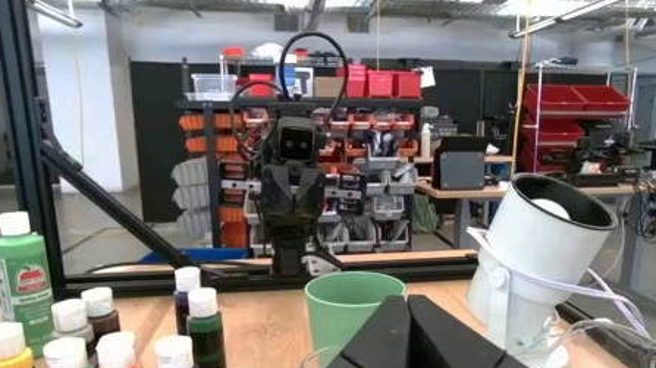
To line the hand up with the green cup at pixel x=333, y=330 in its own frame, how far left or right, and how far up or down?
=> Left: 3.1 centimeters; down: 14.9 centimeters
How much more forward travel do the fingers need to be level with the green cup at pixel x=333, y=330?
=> 22.7 centimeters
